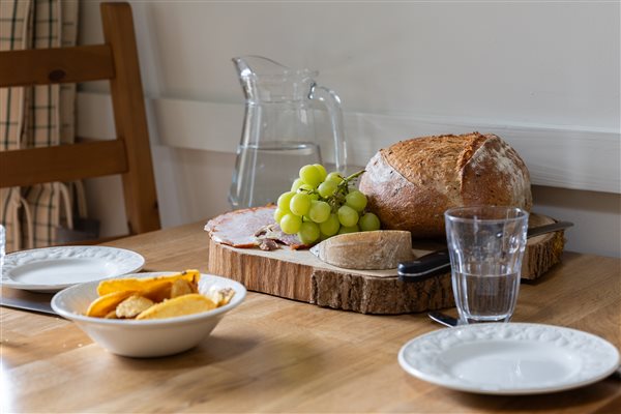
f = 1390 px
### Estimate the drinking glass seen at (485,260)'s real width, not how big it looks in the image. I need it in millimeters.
71 millimeters

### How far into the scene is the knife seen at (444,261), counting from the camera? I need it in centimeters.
146.5 centimeters

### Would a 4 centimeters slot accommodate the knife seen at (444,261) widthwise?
yes

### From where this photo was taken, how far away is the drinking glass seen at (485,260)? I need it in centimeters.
139.9 centimeters

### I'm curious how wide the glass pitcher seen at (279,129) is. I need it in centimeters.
14.3 centimeters

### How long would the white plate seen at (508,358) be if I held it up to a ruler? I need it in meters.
0.206 meters

